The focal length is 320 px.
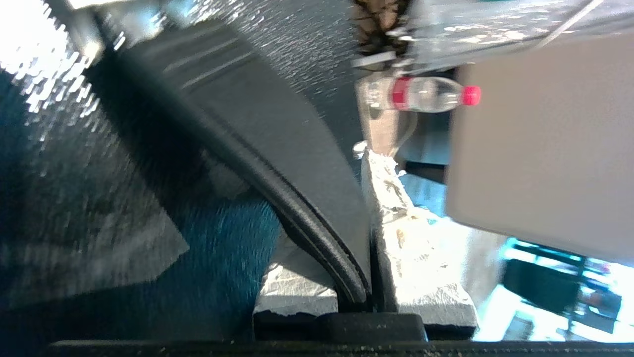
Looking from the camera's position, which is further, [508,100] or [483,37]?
[508,100]

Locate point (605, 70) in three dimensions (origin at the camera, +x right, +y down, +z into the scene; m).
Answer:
(0.449, -0.171, 0.499)

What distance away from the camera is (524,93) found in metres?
0.57

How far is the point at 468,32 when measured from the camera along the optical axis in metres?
0.44

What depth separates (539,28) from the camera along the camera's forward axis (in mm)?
434

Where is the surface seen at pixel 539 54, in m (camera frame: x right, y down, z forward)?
(0.381, -0.216, 0.547)

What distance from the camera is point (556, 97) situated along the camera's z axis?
54.6 cm

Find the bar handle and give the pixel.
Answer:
(278, 163)

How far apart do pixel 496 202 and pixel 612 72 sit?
0.28 meters

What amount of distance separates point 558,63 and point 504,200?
25.8 centimetres

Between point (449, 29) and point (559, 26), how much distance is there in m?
0.14

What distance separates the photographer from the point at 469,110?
2.128 feet

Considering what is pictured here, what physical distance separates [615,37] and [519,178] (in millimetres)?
256

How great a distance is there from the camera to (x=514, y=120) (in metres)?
0.60

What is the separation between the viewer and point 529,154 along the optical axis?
0.59m

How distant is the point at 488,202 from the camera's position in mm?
657

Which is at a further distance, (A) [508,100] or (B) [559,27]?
(A) [508,100]
